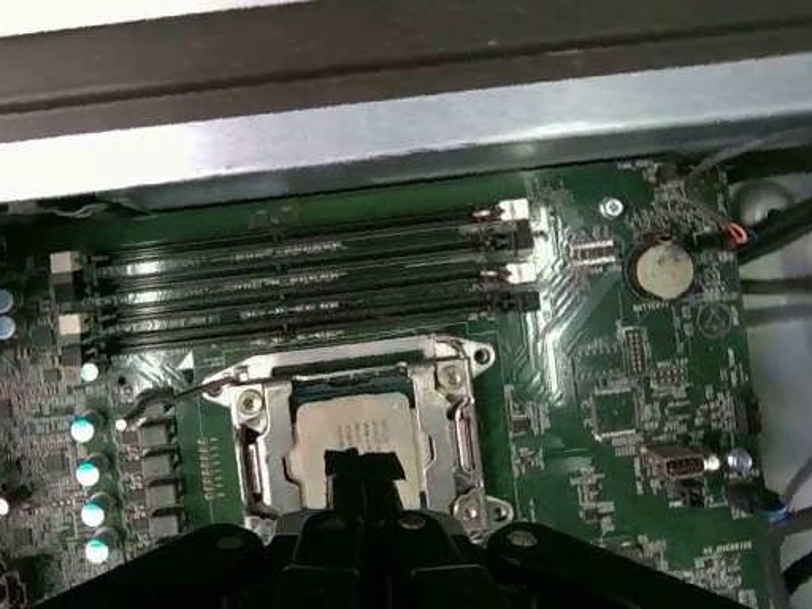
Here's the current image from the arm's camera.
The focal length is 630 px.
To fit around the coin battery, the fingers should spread 2.3 cm.
